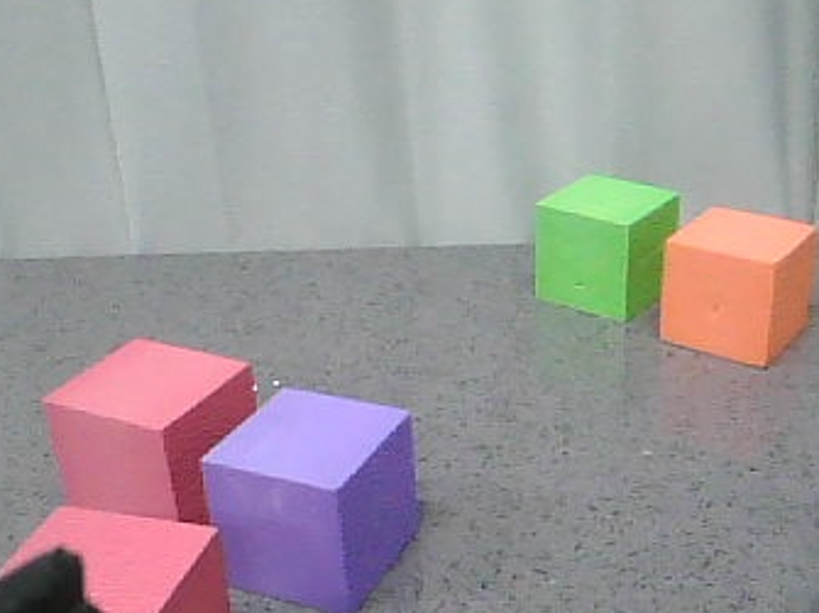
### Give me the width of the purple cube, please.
9.1cm

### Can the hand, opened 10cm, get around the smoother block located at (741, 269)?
yes

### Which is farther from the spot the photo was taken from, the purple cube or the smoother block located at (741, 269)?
the smoother block

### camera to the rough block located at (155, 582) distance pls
38.9cm

